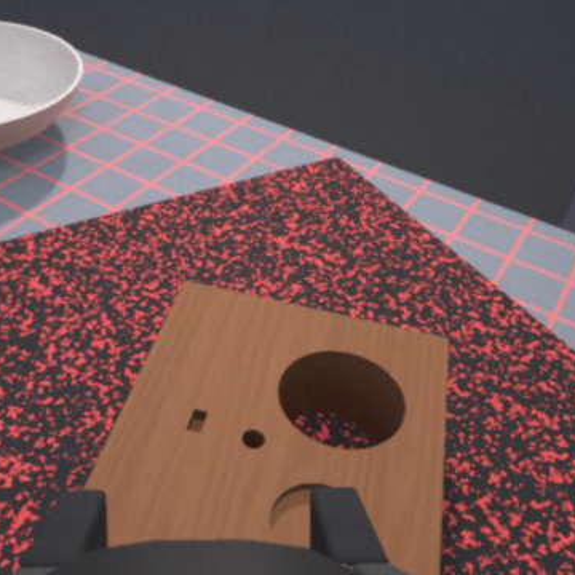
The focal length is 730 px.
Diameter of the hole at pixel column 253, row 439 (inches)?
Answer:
Around 0.4in.
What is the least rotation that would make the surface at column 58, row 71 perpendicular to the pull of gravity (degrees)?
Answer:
Around 54 degrees.
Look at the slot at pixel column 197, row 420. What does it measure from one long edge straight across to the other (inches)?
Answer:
Around 0.2in.
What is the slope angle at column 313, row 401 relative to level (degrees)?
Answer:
Around 90 degrees.
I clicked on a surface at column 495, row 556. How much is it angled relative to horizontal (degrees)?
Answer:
Around 0 degrees.
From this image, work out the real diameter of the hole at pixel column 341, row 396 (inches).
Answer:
Around 2.1in.
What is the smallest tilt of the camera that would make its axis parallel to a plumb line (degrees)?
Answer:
Around 50 degrees.
